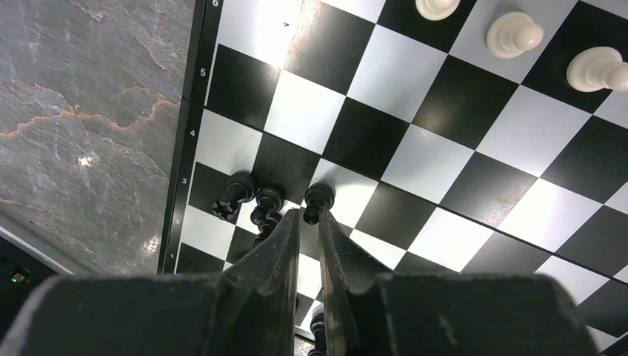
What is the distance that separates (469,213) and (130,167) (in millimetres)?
207

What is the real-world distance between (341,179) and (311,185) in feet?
0.053

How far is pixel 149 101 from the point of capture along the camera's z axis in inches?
7.27

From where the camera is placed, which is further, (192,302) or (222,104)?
(222,104)

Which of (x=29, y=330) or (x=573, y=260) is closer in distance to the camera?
(x=29, y=330)

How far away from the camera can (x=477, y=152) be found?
14.4cm

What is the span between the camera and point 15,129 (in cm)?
21.5

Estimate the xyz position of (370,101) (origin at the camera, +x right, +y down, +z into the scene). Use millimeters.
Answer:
(26, -35, 143)

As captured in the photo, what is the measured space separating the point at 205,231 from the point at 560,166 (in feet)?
0.625

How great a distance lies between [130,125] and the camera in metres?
0.195

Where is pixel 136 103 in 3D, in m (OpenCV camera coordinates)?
(-0.104, -0.044, 0.187)

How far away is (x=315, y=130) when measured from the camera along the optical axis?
0.155 m

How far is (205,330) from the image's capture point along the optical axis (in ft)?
0.105

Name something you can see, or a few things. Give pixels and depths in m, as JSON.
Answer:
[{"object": "black pawn", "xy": [318, 196], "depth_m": 0.165}]

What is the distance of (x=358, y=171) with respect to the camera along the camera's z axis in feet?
0.524

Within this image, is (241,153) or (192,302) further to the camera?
(241,153)

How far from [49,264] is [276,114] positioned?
26.6 centimetres

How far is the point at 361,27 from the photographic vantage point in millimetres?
131
